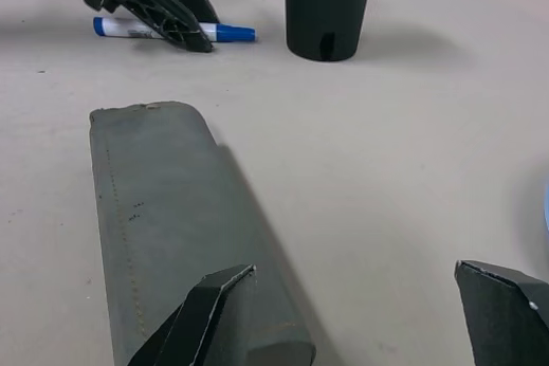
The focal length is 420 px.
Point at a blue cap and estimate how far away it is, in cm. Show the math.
Pixel: (226, 33)
Endpoints: (216, 33), (255, 33)
Size in pixels = 255 - 216 = 39 px
Actual size ≈ 2.7 cm
Depth = focal length × actual size / size in pixels = 420 × 2.7 / 39 = 29.1 cm
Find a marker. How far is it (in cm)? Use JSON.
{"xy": [112, 28], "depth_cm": 28.1}
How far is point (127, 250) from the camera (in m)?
0.128
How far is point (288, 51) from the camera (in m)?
0.294
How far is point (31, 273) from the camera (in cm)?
14.6
